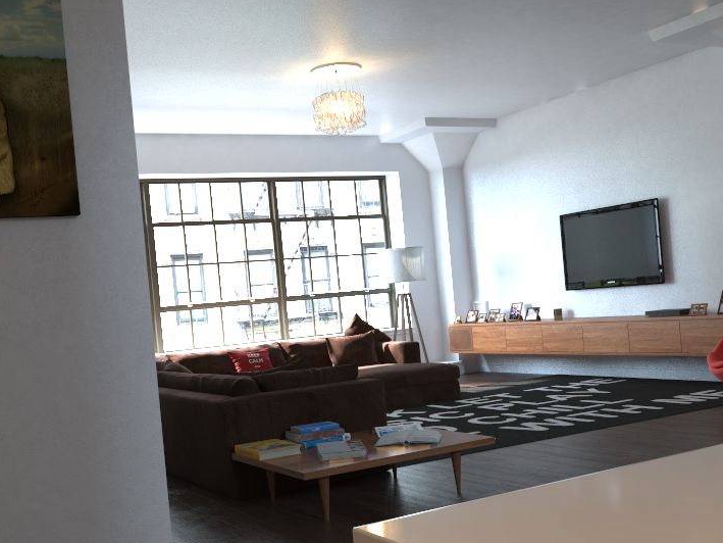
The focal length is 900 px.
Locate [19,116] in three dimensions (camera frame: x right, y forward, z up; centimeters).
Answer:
(-93, 244, 42)

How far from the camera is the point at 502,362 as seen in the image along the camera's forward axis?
35.9 feet

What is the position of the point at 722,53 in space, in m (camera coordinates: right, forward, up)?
(3.15, 8.16, 1.90)

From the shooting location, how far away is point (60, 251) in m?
2.49

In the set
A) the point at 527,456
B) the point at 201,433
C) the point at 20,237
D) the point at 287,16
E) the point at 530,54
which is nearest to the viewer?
the point at 20,237

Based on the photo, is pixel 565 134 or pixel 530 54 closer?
pixel 530 54

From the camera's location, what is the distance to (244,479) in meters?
4.82

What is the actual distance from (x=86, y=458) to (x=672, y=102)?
7.46 meters

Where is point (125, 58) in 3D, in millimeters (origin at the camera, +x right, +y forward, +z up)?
(-684, 2631, 616)

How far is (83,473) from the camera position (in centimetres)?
248

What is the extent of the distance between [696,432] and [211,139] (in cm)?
620

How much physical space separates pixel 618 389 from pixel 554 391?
22.9 inches

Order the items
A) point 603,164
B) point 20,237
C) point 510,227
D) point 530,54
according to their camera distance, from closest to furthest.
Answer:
point 20,237 → point 530,54 → point 603,164 → point 510,227

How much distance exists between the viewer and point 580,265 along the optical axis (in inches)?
380

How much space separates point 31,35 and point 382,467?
3.50 meters

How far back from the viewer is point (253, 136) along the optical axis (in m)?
10.3

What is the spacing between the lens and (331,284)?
36.3 feet

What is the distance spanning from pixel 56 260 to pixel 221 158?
7721 mm

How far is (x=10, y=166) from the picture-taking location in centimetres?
241

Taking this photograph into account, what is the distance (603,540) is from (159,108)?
331 inches

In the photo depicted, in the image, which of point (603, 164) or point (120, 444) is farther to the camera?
point (603, 164)

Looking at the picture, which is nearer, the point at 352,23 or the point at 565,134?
the point at 352,23

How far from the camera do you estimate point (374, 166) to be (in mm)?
11099
